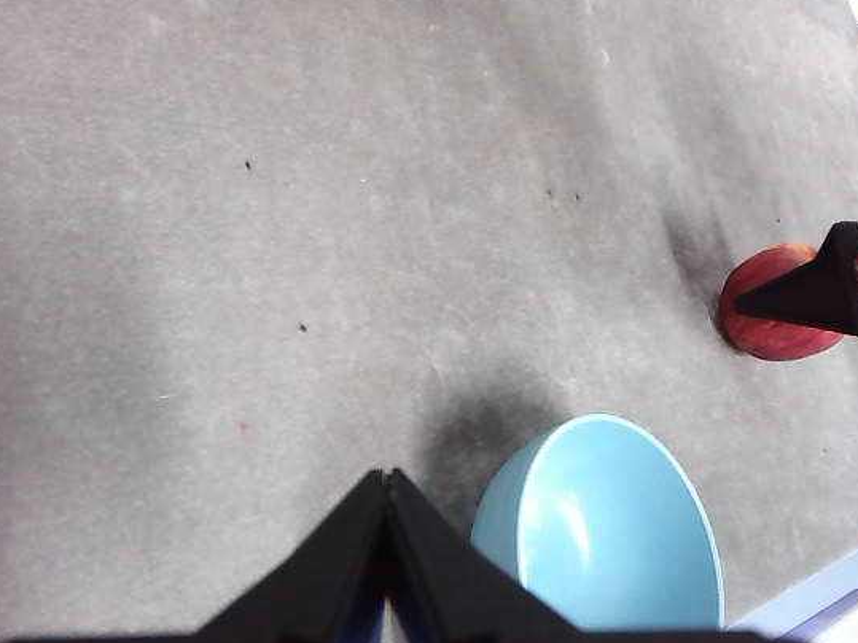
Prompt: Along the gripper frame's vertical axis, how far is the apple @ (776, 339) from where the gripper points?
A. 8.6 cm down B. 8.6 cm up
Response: A

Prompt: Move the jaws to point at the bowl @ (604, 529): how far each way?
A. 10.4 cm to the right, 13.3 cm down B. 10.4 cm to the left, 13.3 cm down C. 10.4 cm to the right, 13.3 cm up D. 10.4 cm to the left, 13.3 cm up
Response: A

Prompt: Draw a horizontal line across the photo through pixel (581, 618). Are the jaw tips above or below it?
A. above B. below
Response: A

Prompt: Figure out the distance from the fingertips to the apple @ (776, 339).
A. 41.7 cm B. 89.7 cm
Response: A

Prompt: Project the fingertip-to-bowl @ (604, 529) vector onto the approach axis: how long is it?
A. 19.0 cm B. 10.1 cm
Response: A

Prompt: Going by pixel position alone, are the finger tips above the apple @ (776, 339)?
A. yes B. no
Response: B

